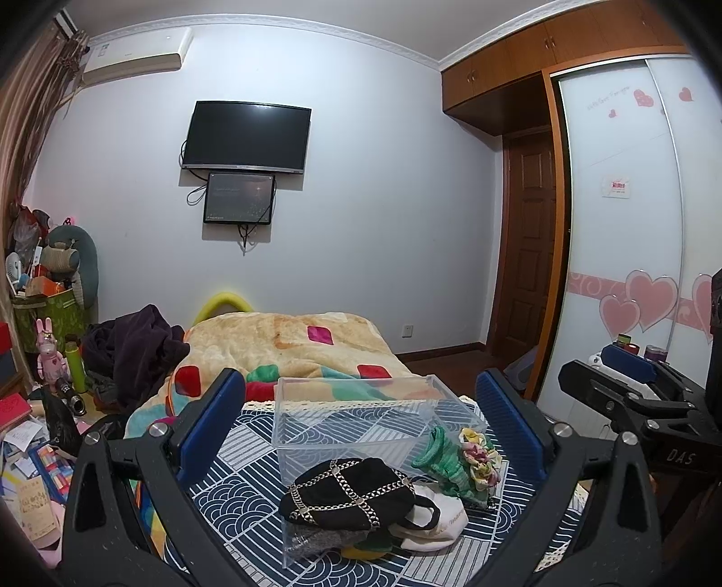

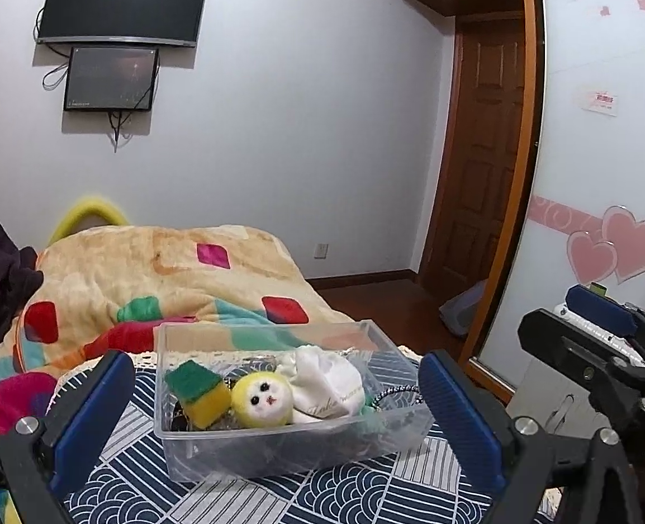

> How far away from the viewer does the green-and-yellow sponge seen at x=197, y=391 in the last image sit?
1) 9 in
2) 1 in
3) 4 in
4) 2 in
1) 9 in
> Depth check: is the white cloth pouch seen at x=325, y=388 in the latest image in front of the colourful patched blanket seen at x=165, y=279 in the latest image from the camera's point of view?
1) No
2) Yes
2) Yes
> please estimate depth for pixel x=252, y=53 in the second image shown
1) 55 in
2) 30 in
1) 55 in
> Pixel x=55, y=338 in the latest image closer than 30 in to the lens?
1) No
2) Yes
2) Yes
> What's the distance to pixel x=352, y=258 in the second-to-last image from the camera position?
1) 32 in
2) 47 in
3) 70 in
3) 70 in
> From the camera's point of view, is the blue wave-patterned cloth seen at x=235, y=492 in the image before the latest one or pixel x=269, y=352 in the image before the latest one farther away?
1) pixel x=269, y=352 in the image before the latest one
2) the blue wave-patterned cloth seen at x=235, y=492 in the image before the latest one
1) pixel x=269, y=352 in the image before the latest one
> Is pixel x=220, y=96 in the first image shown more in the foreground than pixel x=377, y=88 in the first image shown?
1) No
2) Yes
2) Yes
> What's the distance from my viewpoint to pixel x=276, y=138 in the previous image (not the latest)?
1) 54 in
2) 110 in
1) 54 in
